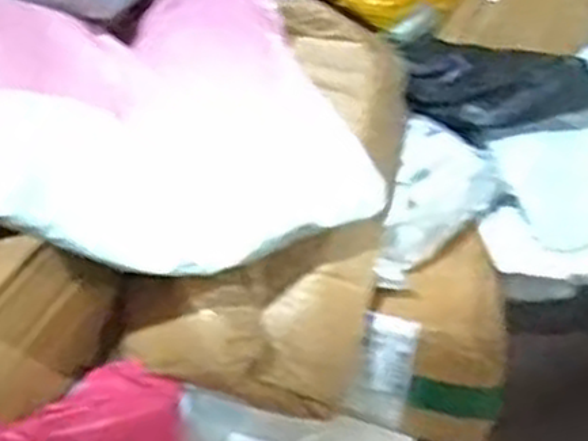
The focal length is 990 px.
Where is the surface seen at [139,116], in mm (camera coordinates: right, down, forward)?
(-91, -61, 570)

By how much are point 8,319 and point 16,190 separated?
0.12 m

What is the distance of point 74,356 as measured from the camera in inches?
24.38

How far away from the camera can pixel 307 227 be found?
594 mm

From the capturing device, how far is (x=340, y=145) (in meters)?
0.63

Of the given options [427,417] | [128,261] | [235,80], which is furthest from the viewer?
[427,417]

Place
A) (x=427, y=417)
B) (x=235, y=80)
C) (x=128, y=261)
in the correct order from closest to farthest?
1. (x=128, y=261)
2. (x=235, y=80)
3. (x=427, y=417)

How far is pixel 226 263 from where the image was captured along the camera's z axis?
1.870 ft

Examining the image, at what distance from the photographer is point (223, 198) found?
0.57 m

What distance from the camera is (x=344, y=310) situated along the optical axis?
0.67m

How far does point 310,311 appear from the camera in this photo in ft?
2.17

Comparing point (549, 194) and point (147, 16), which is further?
point (549, 194)

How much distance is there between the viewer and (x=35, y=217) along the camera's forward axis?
18.73 inches

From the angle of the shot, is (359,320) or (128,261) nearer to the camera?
(128,261)

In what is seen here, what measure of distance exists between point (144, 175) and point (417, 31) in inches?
13.66

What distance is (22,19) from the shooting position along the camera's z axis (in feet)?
1.82

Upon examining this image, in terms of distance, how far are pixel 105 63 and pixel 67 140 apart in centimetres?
9.6

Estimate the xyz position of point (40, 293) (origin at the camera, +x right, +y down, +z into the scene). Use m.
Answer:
(-0.151, 0.044, 0.575)

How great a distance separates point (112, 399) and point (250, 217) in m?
0.15

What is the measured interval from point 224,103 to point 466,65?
250mm

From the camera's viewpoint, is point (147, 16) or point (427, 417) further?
point (427, 417)

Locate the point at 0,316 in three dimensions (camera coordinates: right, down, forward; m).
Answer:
(-0.168, 0.055, 0.551)

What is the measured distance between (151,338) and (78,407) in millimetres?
62
